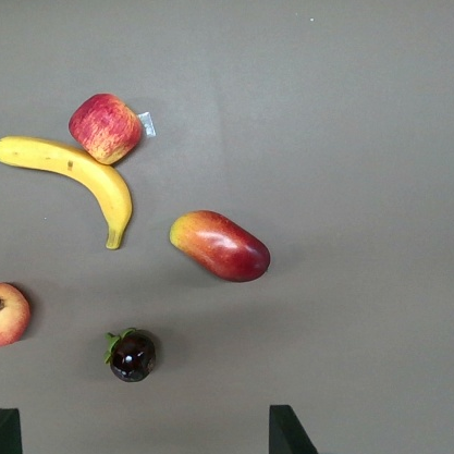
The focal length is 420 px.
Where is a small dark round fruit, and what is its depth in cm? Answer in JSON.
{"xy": [131, 356], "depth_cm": 51.4}
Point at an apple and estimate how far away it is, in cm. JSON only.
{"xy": [107, 127], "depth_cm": 45.1}
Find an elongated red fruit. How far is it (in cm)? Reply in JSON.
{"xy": [206, 235], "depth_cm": 48.0}
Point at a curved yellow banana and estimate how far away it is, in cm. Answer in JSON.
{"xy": [20, 151], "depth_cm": 48.3}
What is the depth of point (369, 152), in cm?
50.4
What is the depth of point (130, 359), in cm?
51.3
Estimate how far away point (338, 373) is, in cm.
55.6
